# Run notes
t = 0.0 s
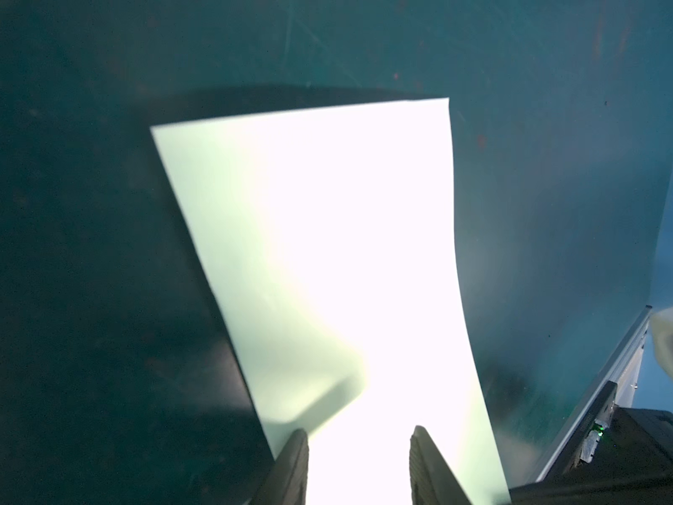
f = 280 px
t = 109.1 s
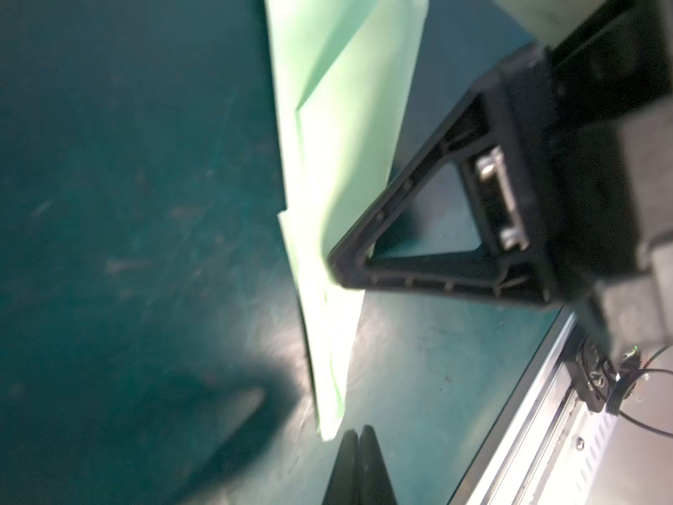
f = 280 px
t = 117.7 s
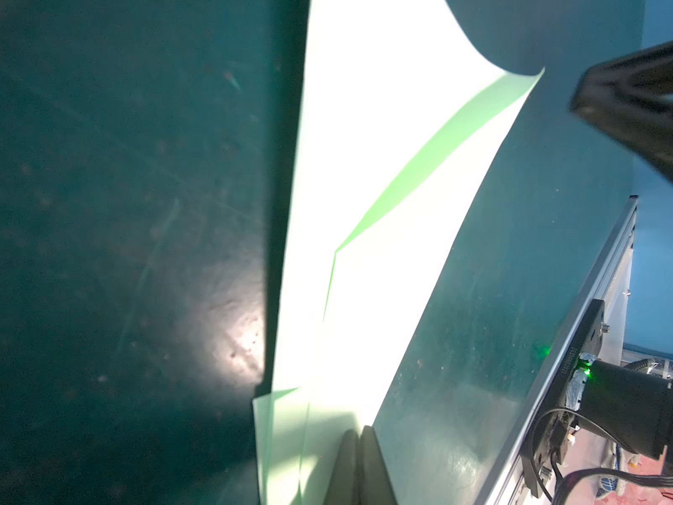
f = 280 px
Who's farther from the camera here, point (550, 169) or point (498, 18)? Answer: point (550, 169)
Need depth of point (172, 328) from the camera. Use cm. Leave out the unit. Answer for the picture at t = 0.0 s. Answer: 7.1
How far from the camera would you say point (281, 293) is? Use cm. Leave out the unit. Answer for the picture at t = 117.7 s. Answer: 7.2
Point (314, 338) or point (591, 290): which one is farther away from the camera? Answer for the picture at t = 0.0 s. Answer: point (591, 290)
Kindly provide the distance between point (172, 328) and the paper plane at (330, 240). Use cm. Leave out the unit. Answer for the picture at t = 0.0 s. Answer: 4.6
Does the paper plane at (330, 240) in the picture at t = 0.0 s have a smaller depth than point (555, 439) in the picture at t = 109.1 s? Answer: Yep.
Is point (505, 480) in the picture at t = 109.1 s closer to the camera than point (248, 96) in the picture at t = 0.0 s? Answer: Nope.
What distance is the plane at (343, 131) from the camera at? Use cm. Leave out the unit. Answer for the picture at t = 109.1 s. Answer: 13.0
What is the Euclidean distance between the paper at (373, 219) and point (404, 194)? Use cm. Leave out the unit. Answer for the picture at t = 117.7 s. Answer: 1.4
